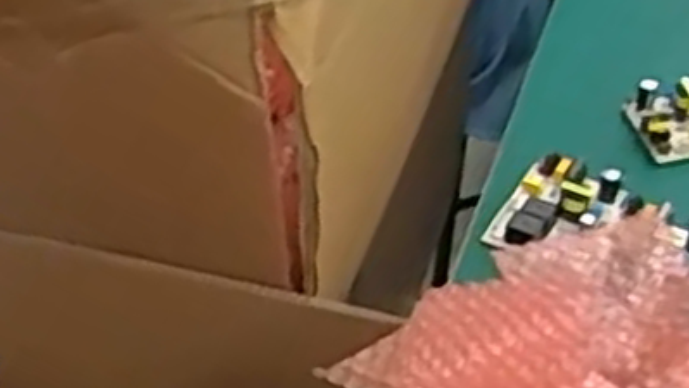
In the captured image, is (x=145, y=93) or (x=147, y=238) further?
(x=147, y=238)

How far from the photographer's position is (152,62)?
2.122 feet

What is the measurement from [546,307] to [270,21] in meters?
0.21

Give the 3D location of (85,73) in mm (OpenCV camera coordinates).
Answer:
(-149, -70, 667)

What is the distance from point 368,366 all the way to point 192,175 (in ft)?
0.54

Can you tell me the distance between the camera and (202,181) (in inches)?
27.64

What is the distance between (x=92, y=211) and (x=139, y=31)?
15.6 centimetres

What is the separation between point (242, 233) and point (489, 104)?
32.47 inches

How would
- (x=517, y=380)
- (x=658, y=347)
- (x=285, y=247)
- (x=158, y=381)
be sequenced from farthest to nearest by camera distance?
(x=158, y=381) → (x=285, y=247) → (x=658, y=347) → (x=517, y=380)

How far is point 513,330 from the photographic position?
616 millimetres

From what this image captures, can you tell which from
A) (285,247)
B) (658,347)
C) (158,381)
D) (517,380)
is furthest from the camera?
(158,381)

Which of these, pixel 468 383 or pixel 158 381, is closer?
pixel 468 383

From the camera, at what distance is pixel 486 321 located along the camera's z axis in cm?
62.9

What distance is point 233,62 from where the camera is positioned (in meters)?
0.63

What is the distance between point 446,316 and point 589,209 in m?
0.17

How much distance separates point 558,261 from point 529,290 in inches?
2.57

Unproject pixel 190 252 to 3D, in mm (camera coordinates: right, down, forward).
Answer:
(-98, 37, 742)

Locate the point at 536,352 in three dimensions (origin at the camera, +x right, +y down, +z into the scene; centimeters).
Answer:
(9.5, 8.0, 59.3)

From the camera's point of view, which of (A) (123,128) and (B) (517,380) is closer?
(B) (517,380)

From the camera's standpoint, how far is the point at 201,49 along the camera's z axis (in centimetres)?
63.1

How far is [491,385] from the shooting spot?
58.3 cm

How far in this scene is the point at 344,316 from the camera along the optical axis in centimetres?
72.7

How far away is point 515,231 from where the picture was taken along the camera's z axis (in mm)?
752
